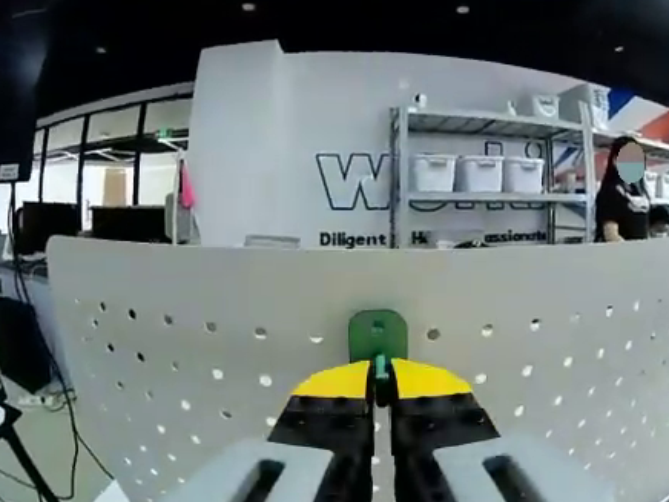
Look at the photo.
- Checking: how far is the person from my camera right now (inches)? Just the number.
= 51.0
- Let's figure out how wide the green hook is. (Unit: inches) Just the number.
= 1.0
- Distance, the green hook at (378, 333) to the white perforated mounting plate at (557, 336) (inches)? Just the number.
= 3.7
